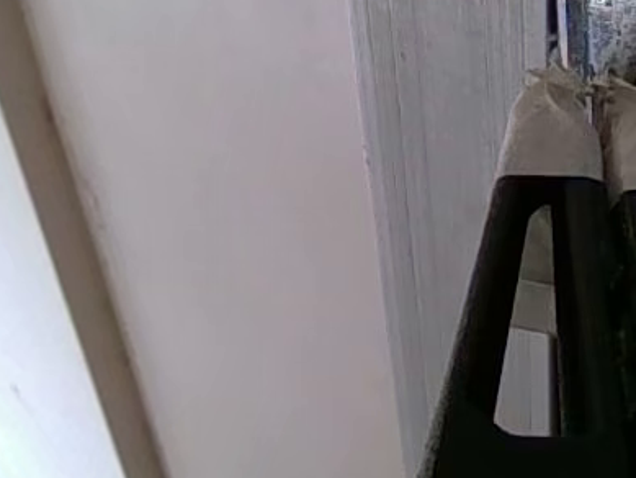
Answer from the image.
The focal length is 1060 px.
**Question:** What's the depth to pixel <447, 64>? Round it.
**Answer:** about 16 cm

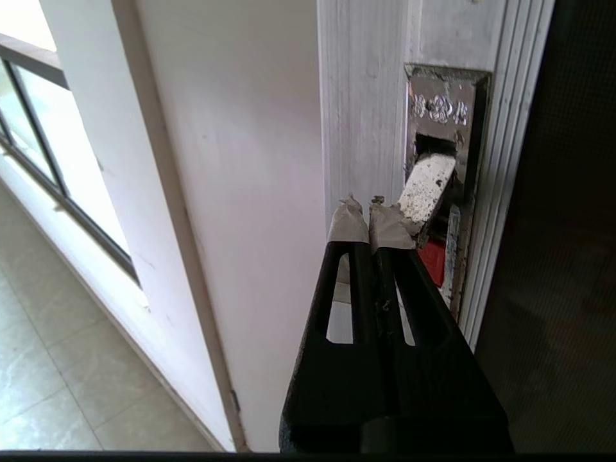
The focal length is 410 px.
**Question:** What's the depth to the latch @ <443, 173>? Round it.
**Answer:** about 14 cm

